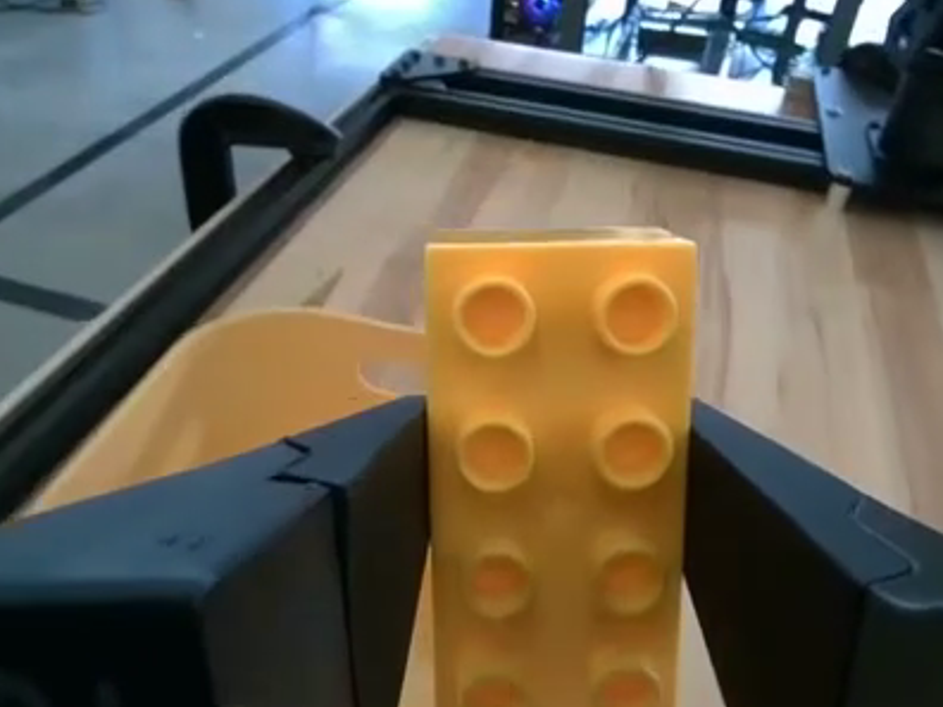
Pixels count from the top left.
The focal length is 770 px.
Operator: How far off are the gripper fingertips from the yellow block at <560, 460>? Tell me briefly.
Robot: I'd put it at 1.7 cm.
